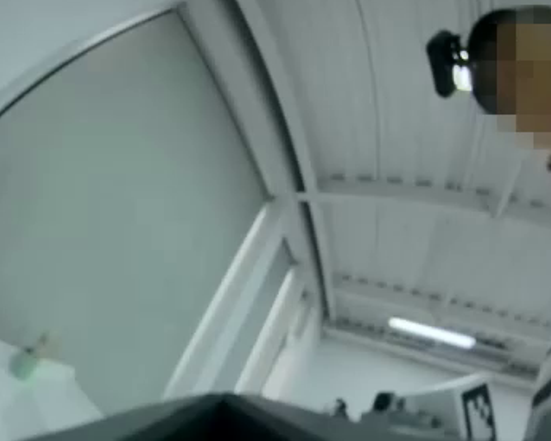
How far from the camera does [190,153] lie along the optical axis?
1283 millimetres

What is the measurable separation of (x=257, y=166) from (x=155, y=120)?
98.3 centimetres

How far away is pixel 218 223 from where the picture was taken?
155.1 centimetres

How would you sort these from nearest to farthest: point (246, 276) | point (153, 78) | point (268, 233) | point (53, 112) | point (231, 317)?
point (53, 112), point (153, 78), point (231, 317), point (246, 276), point (268, 233)

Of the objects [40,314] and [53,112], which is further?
[53,112]

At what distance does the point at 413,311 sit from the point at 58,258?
3.521 metres

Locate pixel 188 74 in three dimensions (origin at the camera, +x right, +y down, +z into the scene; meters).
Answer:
(-0.435, -0.835, 1.230)

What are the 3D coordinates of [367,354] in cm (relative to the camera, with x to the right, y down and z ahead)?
(167.0, 219.0, 371.2)

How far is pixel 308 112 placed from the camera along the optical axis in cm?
180.5

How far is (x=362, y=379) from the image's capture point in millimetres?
3424

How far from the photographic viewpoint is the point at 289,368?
2749mm

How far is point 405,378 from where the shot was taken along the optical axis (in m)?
3.314

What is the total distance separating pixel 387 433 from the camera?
6.0 centimetres

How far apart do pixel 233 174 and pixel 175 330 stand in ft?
3.615

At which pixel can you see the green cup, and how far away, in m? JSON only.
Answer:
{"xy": [27, 363], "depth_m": 0.359}

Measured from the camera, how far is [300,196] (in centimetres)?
217.2

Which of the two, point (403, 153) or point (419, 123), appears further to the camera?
point (403, 153)

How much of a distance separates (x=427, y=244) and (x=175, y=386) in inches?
98.28
